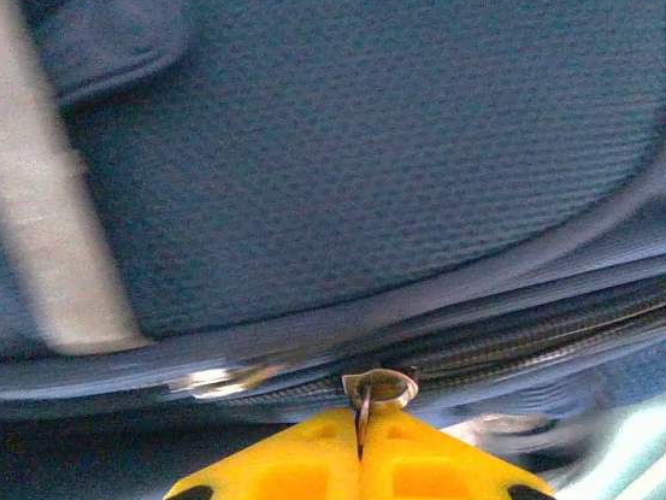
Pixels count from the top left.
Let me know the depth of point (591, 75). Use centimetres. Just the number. 8.4
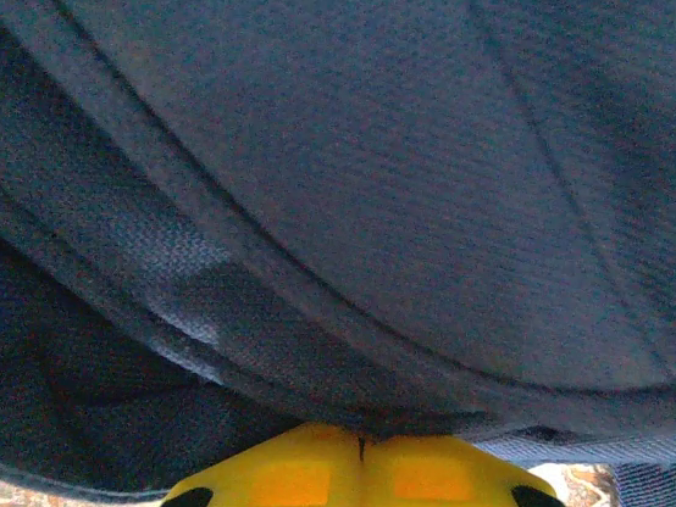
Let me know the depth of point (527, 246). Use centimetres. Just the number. 5.6
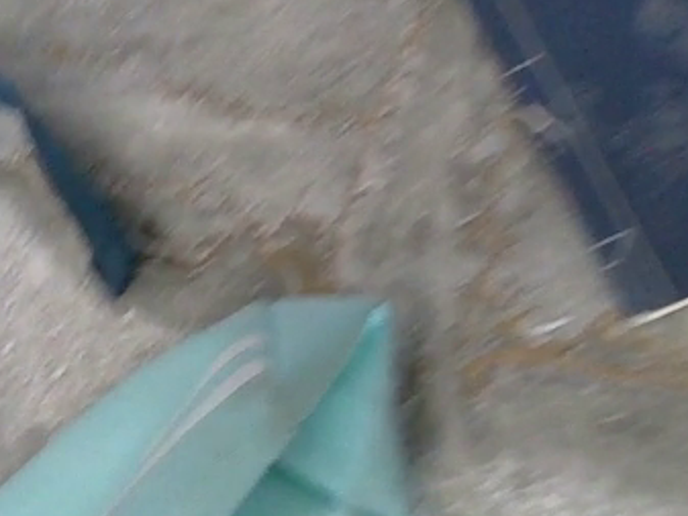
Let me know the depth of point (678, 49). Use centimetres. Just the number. 18.3
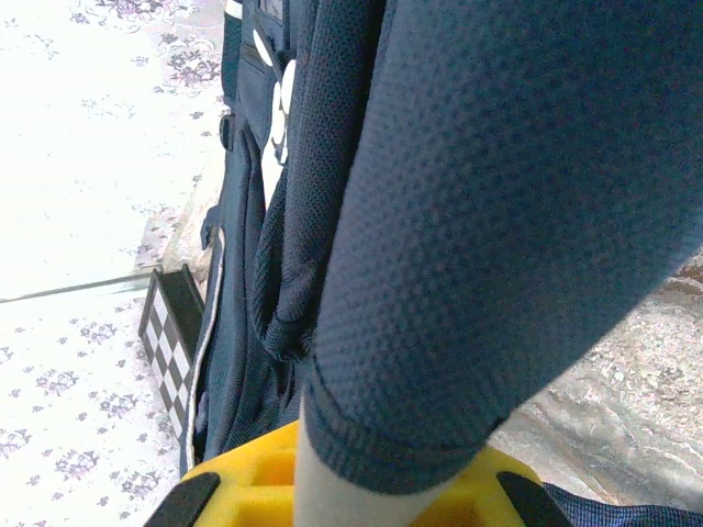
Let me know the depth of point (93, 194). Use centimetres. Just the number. 47.5
